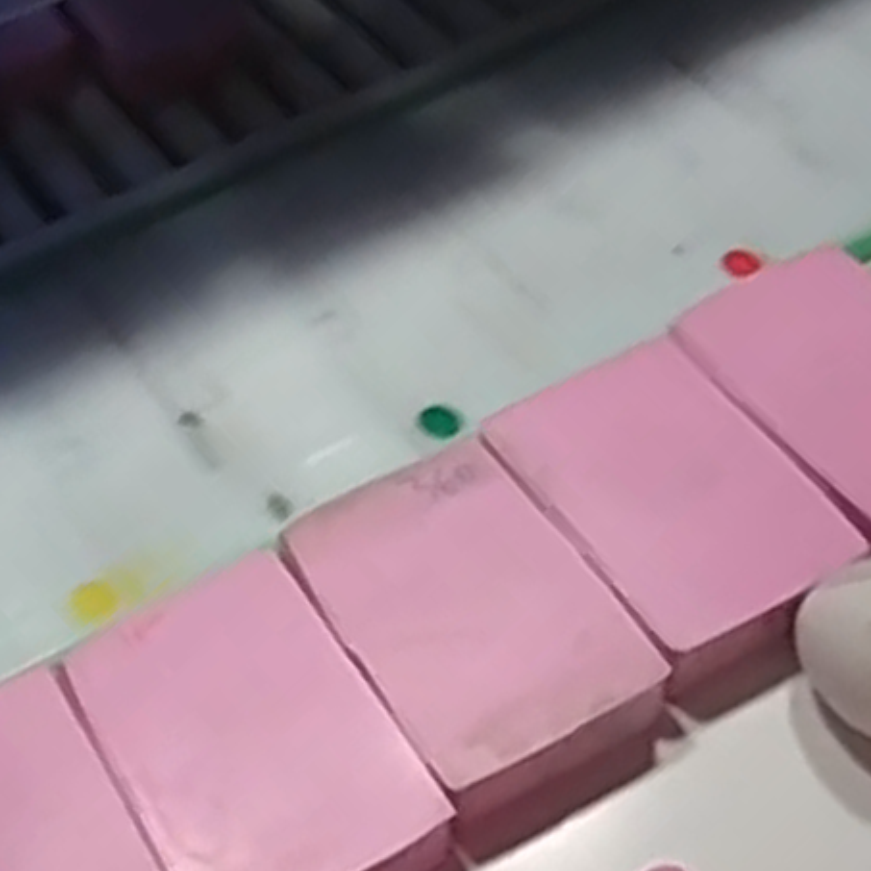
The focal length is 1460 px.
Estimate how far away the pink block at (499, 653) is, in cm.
31.2
